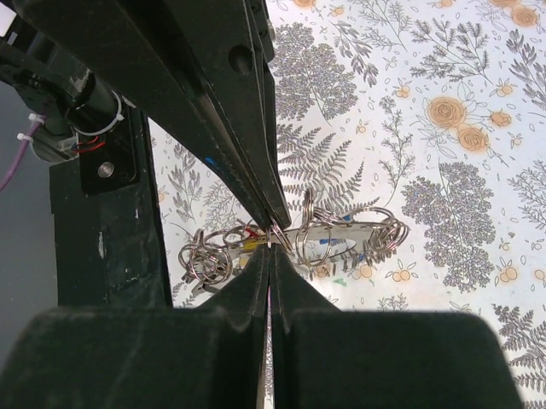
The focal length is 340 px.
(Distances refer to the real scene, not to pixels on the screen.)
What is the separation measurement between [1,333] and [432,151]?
502 millimetres

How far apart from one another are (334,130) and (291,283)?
307 millimetres

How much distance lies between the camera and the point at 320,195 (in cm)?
35.5

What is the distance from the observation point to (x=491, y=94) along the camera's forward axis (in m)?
0.365

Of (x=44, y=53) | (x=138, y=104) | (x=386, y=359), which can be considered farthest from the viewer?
(x=44, y=53)

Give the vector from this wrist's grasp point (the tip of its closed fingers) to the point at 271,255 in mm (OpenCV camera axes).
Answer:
(1, -1, -23)

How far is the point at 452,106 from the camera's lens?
36.6 cm

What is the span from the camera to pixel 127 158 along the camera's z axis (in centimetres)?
39.5

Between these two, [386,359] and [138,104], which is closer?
[386,359]

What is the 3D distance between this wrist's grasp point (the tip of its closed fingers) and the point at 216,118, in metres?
0.061

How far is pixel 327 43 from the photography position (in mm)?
414

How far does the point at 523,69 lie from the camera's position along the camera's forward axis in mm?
369

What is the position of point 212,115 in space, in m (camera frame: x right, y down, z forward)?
(-0.022, -0.034, 0.121)

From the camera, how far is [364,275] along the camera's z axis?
1.066 feet

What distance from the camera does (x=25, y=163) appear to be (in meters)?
0.421

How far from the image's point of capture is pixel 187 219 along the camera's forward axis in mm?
367

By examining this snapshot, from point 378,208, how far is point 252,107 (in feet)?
0.823

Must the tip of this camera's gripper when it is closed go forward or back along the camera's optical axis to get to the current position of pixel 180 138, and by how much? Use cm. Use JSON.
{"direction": "back", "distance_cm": 2.8}

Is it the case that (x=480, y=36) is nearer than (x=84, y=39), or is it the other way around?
(x=84, y=39)

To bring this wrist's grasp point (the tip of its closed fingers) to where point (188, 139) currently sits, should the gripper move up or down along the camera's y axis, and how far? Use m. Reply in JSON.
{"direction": "up", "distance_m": 0.044}

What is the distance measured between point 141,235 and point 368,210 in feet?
0.808

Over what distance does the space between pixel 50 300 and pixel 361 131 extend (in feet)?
1.270

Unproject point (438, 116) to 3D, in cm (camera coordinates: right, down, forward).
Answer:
(18.1, -10.1, 36.5)

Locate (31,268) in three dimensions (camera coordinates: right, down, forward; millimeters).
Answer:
(-273, 69, 375)

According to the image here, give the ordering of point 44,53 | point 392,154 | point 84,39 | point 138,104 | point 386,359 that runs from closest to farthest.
1. point 386,359
2. point 84,39
3. point 138,104
4. point 44,53
5. point 392,154

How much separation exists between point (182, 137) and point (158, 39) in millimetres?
32
